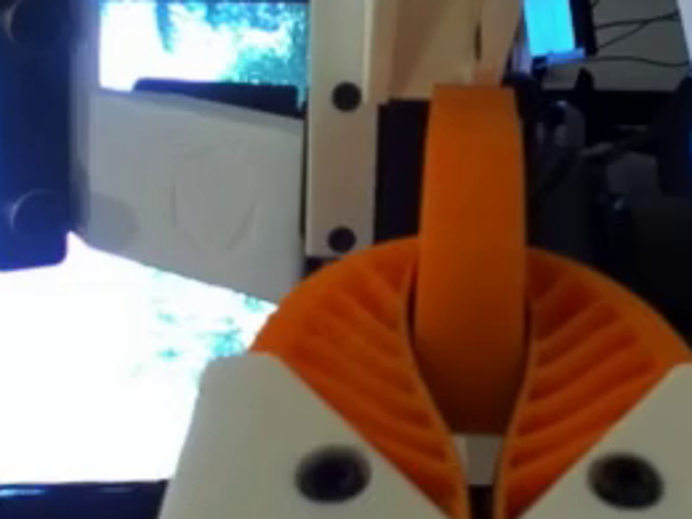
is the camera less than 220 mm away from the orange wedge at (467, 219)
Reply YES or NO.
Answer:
YES
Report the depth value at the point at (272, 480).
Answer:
114 mm
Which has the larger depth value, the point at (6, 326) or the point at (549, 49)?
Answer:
the point at (6, 326)
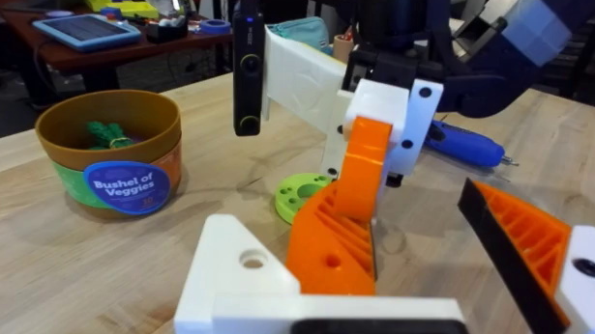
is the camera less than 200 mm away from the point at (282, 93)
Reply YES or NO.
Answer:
NO
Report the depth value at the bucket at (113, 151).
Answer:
318 mm
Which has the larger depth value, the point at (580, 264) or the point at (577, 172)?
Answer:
the point at (577, 172)
